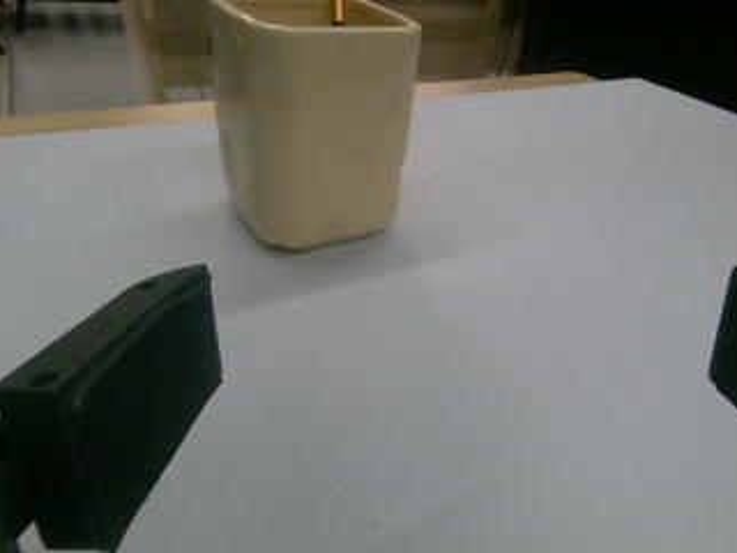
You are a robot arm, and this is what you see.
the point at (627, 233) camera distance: 0.31 m
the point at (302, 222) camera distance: 0.25 m
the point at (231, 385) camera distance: 0.20 m
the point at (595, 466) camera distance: 0.18 m
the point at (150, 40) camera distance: 1.43 m
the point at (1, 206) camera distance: 0.29 m
